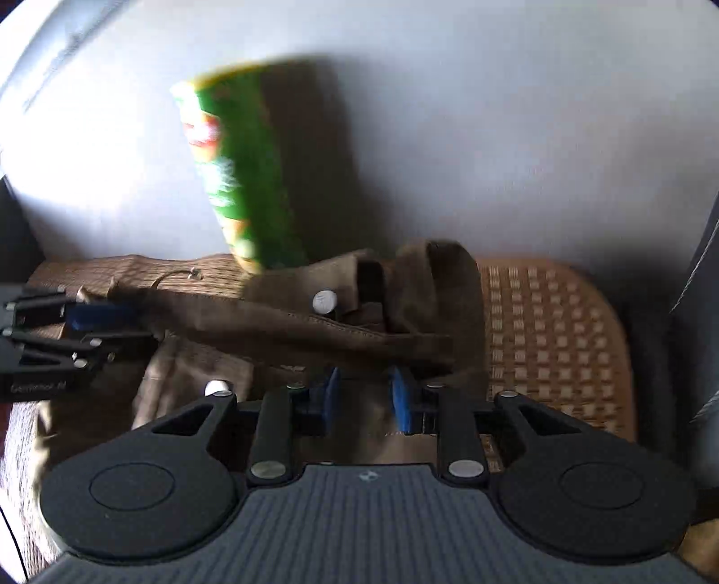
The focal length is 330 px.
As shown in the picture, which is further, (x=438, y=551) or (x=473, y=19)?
(x=473, y=19)

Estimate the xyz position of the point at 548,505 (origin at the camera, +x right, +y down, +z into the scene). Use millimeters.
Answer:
(32, 35, 41)

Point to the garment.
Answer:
[279, 324]

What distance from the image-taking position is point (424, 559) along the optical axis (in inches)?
1.40

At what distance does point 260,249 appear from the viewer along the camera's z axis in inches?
13.11

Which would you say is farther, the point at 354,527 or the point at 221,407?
the point at 221,407

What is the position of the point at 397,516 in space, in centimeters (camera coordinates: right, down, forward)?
(0.6, 3.6, 4.5)

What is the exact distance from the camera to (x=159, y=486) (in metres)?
0.045

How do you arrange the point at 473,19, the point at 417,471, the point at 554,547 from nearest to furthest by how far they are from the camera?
the point at 554,547 < the point at 417,471 < the point at 473,19

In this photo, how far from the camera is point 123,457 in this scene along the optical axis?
49 millimetres

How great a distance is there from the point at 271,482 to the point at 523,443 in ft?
0.173

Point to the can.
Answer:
[243,171]

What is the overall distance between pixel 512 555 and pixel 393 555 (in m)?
0.018

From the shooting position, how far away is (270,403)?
0.274 ft

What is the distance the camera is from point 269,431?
0.229 ft

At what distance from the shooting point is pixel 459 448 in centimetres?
6.2

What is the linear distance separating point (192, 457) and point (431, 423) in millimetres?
64

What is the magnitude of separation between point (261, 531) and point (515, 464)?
48mm

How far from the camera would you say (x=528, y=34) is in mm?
184
